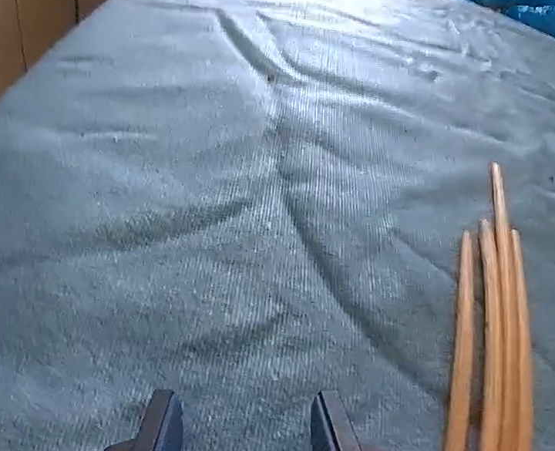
[INFO] pixel (x=109, y=281) z-depth: 15 centimetres
[INFO] point-to-point distance pixel (x=109, y=281)–pixel (x=372, y=103): 18 centimetres
[INFO] the blue cloth at (x=99, y=230) ↔ pixel (x=239, y=247) distance: 5 centimetres
[INFO] the blue cloth at (x=99, y=230) distance from lens: 16 centimetres
[INFO] distance from camera to pixel (x=239, y=247): 17 centimetres
